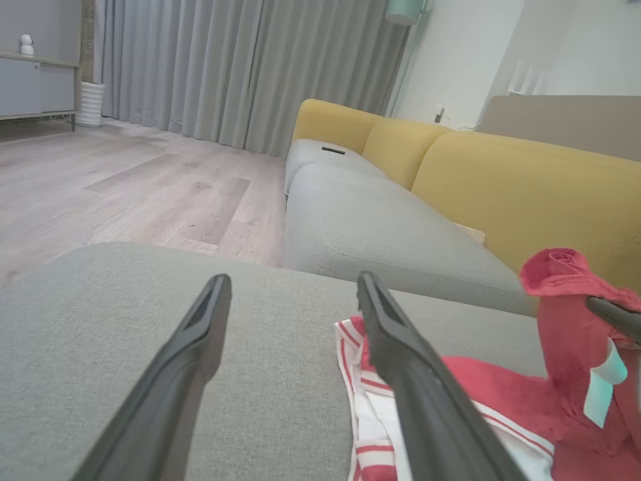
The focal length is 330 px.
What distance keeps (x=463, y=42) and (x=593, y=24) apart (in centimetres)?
80.4

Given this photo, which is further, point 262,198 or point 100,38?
point 100,38

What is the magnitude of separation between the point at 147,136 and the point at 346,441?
11.183ft

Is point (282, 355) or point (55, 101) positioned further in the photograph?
point (55, 101)

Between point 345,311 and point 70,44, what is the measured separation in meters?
3.666

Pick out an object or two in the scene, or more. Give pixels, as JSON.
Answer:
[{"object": "garment", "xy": [499, 389]}]

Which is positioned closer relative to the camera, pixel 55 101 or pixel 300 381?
pixel 300 381

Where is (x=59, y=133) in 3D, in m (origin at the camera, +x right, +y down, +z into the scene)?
(-1.995, -0.827, 2.309)

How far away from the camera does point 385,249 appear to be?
0.749m

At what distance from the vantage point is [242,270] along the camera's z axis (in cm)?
45.3

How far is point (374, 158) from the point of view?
8.103 feet

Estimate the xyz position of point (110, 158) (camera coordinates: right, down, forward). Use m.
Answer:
(-1.377, -0.541, 2.029)

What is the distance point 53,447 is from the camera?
0.178 metres

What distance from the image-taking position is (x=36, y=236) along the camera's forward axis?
3.305 ft

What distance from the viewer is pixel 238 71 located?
3405 mm

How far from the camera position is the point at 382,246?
76.0 centimetres

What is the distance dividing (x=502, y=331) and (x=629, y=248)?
0.457 metres

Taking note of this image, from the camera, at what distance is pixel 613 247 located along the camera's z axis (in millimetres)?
712
